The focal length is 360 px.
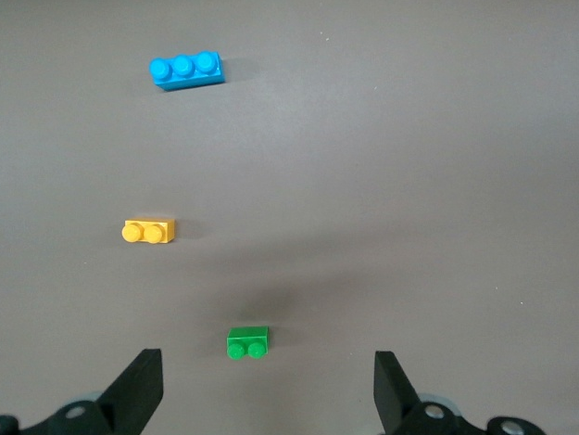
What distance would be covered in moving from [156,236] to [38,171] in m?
0.218

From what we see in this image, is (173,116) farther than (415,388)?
No

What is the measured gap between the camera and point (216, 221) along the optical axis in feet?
1.869

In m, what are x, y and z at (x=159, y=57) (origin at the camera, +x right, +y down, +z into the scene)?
(-0.191, -0.234, 0.530)

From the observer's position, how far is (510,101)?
0.553 meters

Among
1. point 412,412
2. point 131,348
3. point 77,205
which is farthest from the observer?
point 131,348

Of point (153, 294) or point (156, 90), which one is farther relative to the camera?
point (153, 294)

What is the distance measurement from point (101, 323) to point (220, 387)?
227 mm

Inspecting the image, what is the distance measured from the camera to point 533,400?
0.628m

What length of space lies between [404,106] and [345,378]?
0.462m

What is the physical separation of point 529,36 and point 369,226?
1.225 feet

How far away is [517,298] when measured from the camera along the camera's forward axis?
601 mm

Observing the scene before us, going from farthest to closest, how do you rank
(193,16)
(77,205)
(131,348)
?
(131,348) > (77,205) > (193,16)

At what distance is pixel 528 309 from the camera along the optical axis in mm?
604

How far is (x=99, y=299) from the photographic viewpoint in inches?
22.98

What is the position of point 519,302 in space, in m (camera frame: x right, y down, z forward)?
(0.392, 0.146, 0.602)

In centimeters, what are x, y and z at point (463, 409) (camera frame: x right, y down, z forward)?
(31.1, 34.3, 62.8)

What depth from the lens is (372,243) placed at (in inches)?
22.85

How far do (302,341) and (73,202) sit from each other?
43.0 cm

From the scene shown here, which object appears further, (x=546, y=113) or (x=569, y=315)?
(x=569, y=315)

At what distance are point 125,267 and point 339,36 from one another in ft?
1.600

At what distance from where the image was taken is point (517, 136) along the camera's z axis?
0.561 m

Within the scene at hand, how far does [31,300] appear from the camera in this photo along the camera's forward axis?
58.1cm
